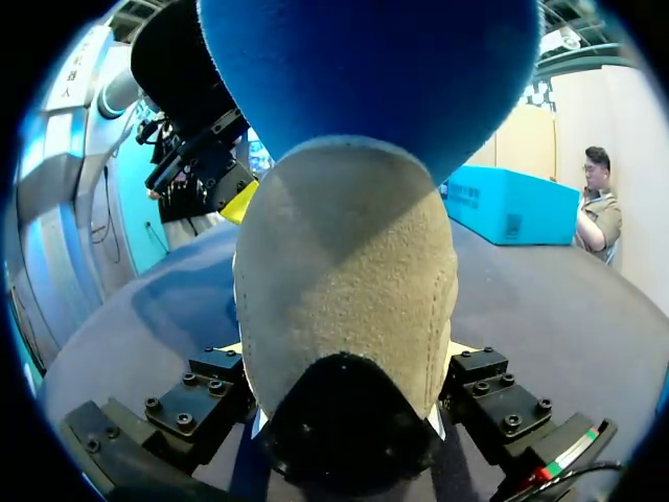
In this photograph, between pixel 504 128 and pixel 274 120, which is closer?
pixel 274 120

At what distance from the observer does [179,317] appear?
173mm

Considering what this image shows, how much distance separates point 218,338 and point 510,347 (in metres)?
0.243

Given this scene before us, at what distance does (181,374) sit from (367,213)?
174 millimetres

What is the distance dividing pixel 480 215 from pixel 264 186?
43.9 centimetres

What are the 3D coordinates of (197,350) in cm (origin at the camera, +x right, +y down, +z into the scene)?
(-12.6, 7.7, 13.8)

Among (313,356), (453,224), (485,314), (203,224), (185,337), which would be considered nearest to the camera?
(313,356)

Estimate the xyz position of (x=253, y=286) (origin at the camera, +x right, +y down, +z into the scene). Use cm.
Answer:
(-2.8, 0.8, 6.0)

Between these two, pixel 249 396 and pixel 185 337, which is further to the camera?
pixel 185 337

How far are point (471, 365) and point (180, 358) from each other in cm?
19.8

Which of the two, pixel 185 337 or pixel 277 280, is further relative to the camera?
pixel 185 337

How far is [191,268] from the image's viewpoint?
282mm

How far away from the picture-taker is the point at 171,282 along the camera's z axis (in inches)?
9.32

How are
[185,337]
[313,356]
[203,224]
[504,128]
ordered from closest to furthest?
1. [313,356]
2. [185,337]
3. [203,224]
4. [504,128]

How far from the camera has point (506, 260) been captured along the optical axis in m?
0.282

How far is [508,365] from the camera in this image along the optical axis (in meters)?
0.117

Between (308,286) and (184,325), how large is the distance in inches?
7.65

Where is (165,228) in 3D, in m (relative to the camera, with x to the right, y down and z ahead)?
(-0.972, -0.152, 0.859)

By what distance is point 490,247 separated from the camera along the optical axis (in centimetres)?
33.4

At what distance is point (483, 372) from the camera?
62 millimetres

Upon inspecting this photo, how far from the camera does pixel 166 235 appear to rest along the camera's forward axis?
2.883 feet

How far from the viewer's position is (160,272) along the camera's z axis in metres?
0.265
